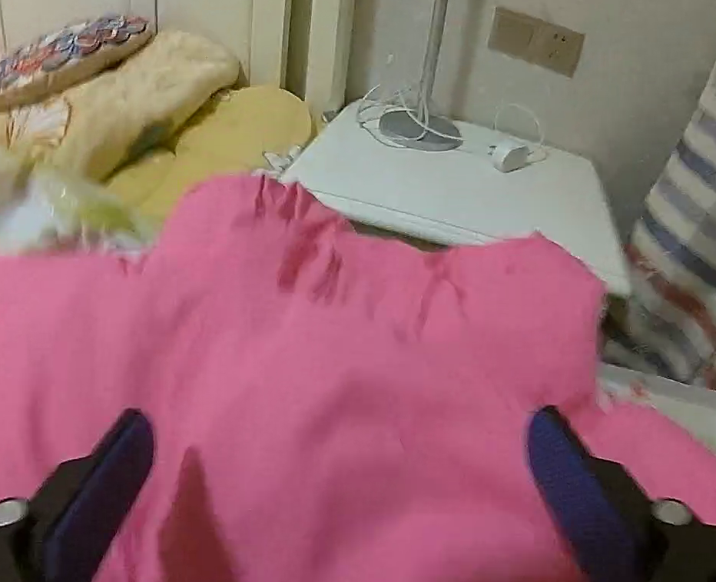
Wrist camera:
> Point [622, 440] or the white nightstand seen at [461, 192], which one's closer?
Point [622, 440]
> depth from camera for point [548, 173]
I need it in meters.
Approximately 0.779 m
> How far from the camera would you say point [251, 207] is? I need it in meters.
Approximately 0.254 m
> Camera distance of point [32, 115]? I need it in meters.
Approximately 0.614 m
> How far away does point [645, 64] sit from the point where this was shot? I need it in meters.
Approximately 0.708 m
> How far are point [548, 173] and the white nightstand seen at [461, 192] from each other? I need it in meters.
Approximately 0.213 m
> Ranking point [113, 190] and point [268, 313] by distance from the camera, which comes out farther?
Point [113, 190]
